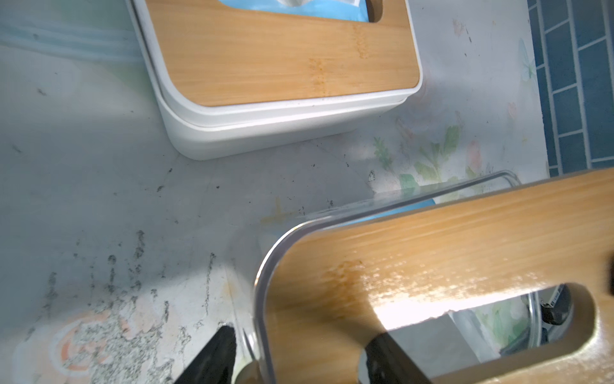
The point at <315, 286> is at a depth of 0.074 m.
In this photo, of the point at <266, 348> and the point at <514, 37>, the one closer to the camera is the point at <266, 348>.
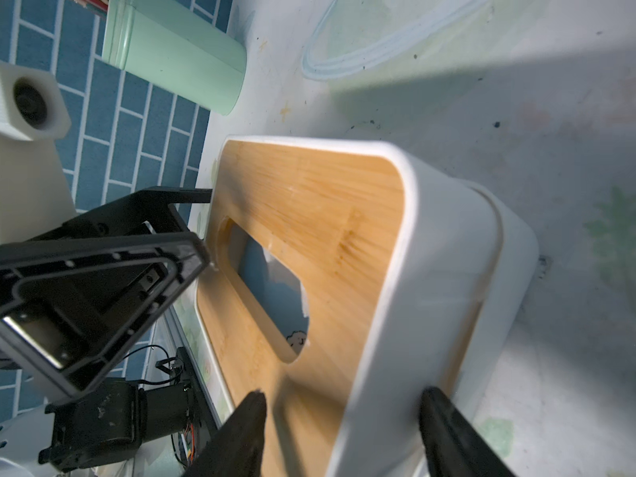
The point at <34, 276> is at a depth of 0.104 m.
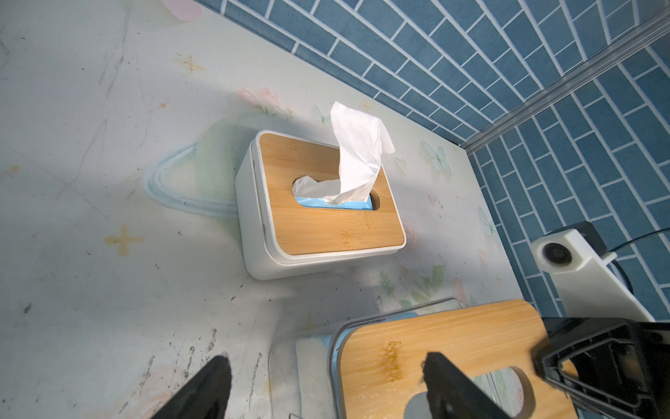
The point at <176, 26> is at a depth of 0.293 m.
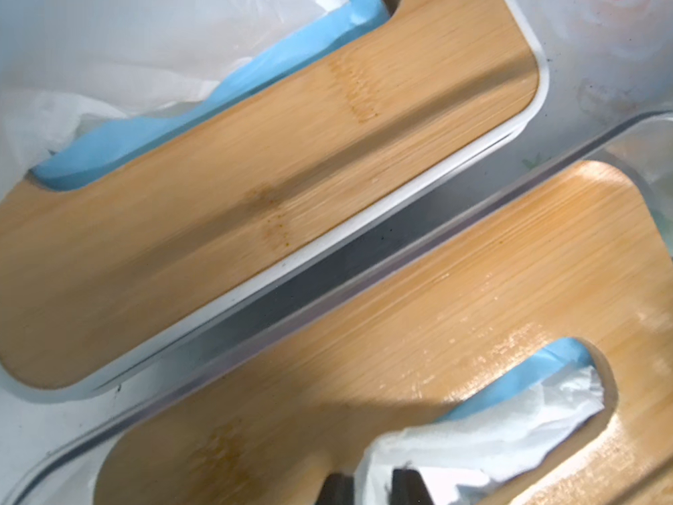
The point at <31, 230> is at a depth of 0.123 m.
